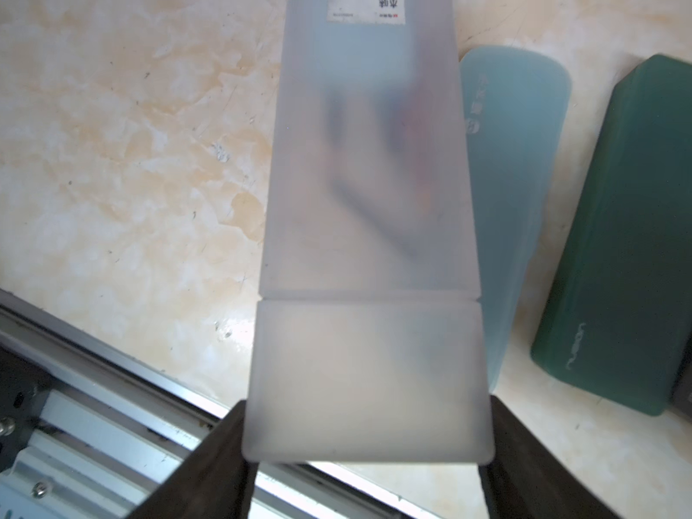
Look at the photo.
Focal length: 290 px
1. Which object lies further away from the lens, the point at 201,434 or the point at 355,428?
The point at 201,434.
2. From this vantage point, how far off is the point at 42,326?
23.7 cm.
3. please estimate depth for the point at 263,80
22.7 cm.
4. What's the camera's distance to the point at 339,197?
10.0 cm.
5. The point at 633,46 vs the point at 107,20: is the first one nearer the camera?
Yes.
